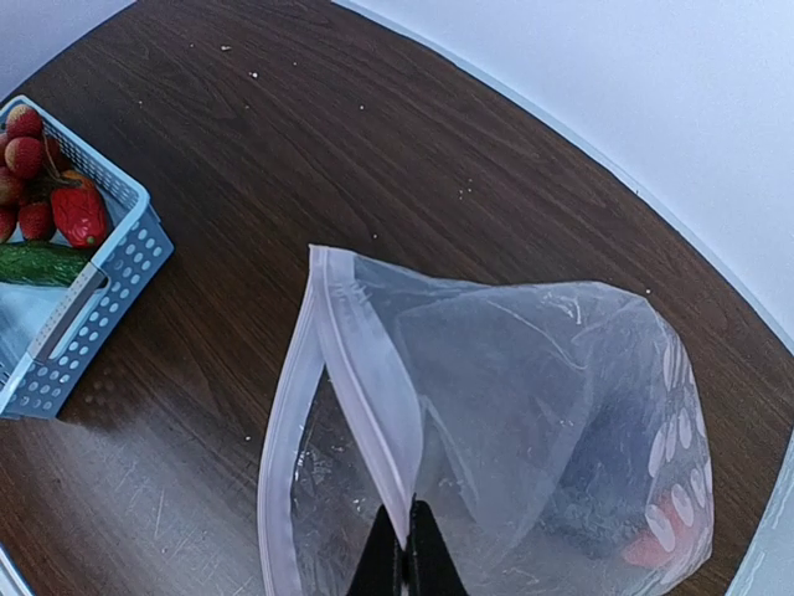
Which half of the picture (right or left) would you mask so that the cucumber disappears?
left
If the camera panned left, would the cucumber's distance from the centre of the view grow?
no
